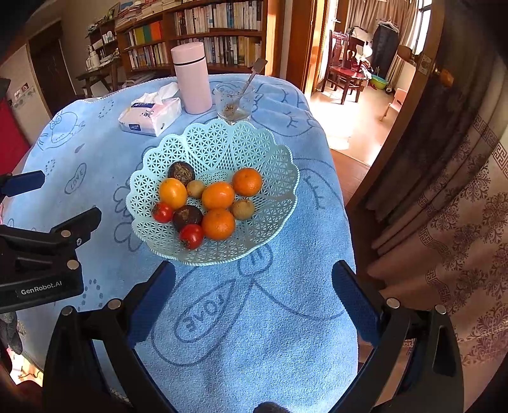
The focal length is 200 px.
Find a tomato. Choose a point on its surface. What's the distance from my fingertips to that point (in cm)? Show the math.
Where the fingertips would meet: pixel (253, 262), depth ≈ 12.9 cm
Tomato: pixel (191, 234), depth ≈ 20.1 cm
Forward = object depth - fingertip depth = 20.1 - 12.9 = 7.2 cm
Right of the fingertips ≈ -6.6 cm
Down from the fingertips ≈ -0.8 cm
Straight-line distance = √(forward² + right² + down²) = √(7.2² + (-6.6)² + (-0.8)²) = 9.8 cm
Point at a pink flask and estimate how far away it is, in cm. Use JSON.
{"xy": [189, 60], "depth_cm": 27.0}
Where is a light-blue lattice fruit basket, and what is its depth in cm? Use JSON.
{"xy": [217, 148], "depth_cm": 29.3}
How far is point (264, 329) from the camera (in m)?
0.176
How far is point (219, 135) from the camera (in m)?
0.285
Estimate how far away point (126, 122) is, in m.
0.328
